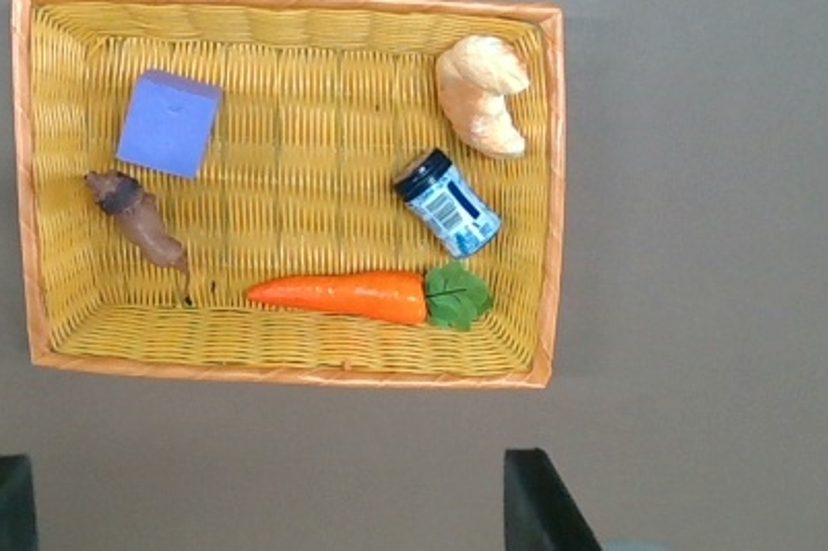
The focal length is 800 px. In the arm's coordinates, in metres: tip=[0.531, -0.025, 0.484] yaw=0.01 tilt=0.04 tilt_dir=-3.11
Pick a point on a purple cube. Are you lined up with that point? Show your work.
Purple cube: pixel (170, 112)
Spot straight below the gripper: (327, 177)
Gap right in the picture: about -0.110 m
Gap up in the picture: about 0.055 m
Picture right, in the arm's axes = (cos(yaw), sin(yaw)) = (cos(0.01), sin(0.01)) = (1.000, 0.010)
Picture up, in the arm's axes = (-sin(yaw), cos(yaw)) = (-0.010, 1.000)
Move = gap right * picture right + gap up * picture up = -0.110 * (1.000, 0.010) + 0.055 * (-0.010, 1.000) = (-0.111, 0.054) m
New position = tip + move = (0.531, -0.025) + (-0.111, 0.054) = (0.420, 0.029) m
Distance to move = sqrt((-0.111)^2 + 0.054^2) = 0.123 m
Lined up (within 0.02 m)? 0.123 >= 0.02, so no
